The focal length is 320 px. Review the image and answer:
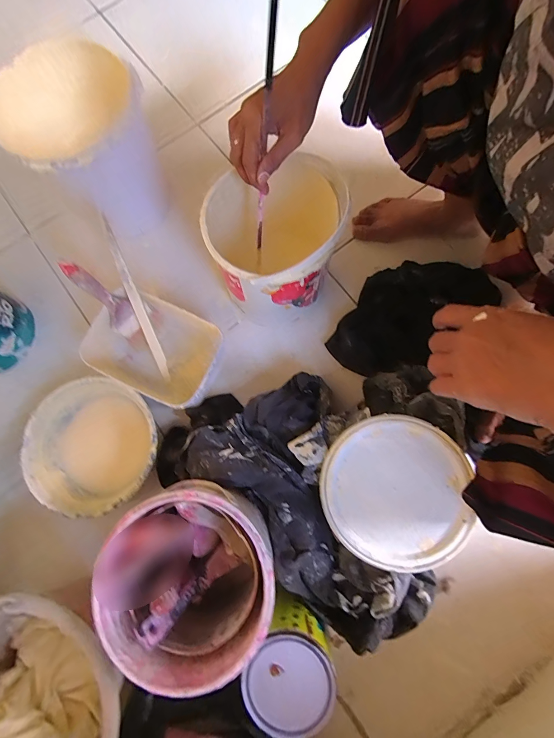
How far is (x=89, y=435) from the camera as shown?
0.529 m

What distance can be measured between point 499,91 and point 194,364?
0.488 metres

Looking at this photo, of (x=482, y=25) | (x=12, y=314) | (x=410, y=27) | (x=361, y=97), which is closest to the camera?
(x=482, y=25)

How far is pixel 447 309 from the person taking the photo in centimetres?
26.3

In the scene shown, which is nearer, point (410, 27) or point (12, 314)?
point (410, 27)

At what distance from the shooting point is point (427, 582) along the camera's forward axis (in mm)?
387

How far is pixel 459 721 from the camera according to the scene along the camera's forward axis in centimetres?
44.3

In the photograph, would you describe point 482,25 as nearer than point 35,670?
Yes

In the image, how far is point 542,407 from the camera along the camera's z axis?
0.173 metres

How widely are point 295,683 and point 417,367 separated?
0.413m

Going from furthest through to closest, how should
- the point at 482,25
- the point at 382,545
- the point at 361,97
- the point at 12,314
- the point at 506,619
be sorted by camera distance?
the point at 12,314
the point at 506,619
the point at 382,545
the point at 361,97
the point at 482,25

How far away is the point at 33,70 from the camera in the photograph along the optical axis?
1.496 ft

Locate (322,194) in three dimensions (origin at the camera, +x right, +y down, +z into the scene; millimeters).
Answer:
(81, -306, 571)

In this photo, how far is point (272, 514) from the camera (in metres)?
0.412

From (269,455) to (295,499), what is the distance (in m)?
0.065

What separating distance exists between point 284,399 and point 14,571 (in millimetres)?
540

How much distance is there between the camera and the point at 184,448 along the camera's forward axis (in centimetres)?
45.4

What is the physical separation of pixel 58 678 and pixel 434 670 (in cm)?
50.2

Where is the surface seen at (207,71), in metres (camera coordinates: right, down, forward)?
(-0.178, -0.763, 0.832)

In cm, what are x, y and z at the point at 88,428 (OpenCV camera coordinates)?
(-30.7, 9.8, 53.0)

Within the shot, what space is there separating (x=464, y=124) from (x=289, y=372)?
0.381 metres

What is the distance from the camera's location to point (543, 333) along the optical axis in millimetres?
186

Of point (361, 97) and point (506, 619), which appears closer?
point (361, 97)
